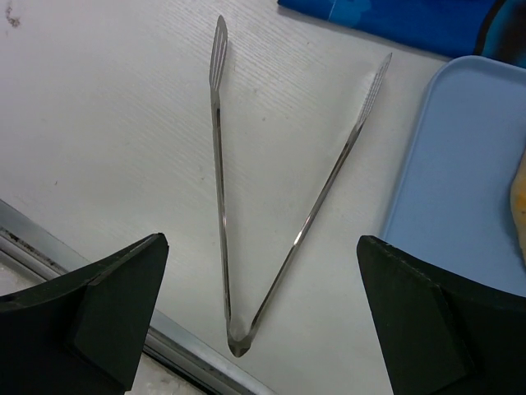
**Question:** What's the approach distance from the fingertips to the light-blue tray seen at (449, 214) in cm?
**Answer:** 8.7 centimetres.

**Question:** Is the target, the light-blue tray, left or right of where the fingers are?
**Answer:** Right.

